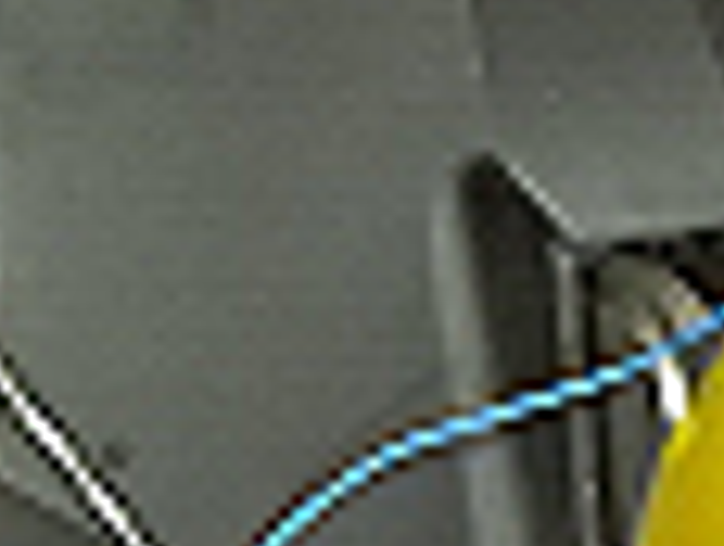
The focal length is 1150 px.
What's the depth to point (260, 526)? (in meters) It's about 0.453 m away.
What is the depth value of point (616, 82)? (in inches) The depth is 22.8 in.
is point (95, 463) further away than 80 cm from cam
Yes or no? no
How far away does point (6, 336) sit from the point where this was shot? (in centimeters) Point (6, 336) sits about 44.2 cm away.
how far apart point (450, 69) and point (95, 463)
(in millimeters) About 223 mm apart.
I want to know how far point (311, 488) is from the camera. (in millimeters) Depth: 459 mm.
